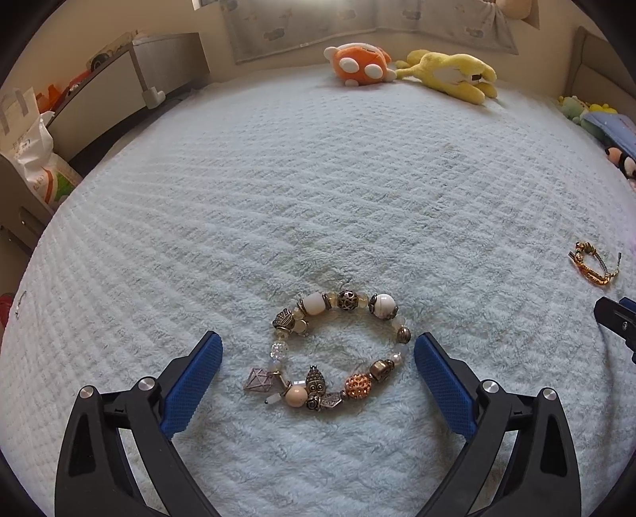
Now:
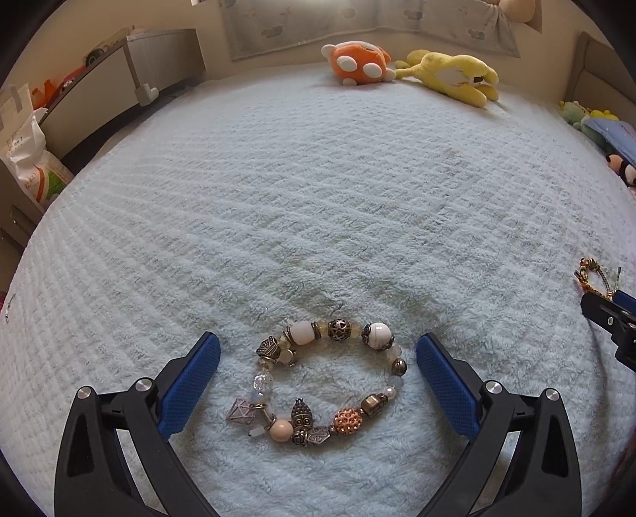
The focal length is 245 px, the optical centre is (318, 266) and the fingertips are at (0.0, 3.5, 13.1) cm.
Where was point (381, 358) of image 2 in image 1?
[387, 327]
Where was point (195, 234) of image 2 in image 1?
[213, 223]
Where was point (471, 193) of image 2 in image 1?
[468, 183]
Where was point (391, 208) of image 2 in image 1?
[394, 197]
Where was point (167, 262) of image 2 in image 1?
[186, 249]
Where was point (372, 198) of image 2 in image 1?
[376, 189]
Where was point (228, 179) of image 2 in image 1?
[242, 175]
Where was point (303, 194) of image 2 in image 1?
[313, 185]
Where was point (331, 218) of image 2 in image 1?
[340, 206]
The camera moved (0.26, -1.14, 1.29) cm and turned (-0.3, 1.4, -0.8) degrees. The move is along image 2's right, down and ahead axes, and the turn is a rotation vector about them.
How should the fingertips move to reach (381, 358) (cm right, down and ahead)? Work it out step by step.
Same point in image 1: (387, 327)
Lens distortion: too large to triangulate
Depth: about 9.7 cm
Right of the camera: about 2.7 cm
Down from the camera: about 3.9 cm
From the fingertips = (right, down, depth) - fingertips = (2.7, 3.9, 9.7) - (0.0, 3.5, 13.1) = (2.7, 0.4, -3.4) cm
Between the fingers? maybe
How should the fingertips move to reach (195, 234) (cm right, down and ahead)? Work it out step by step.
Same point in image 1: (213, 223)
Lens distortion: noticeable, but triangulation still works here
With the camera's turn undone = (213, 223) rotated by (0.3, -1.4, 0.8) degrees = (206, 220)
Shift in y = 220 - 234 = -14 px
Pixels from centre = 220 - 266 = -46 px
Depth = (focal length * move down - pixels from centre * move ahead) / shift = (245 * (-1.14) - (-46) * 1.29) / (-14) = (-279.3 - (-59.34)) / (-14) = -219.96 / (-14) = 15.7 cm
Right of the camera: about -8.7 cm
Down from the camera: about -2.3 cm
From the fingertips = (right, down, depth) - fingertips = (-8.7, -2.3, 15.7) - (0.0, 3.5, 13.1) = (-8.7, -5.8, 2.6) cm
Between the fingers? no
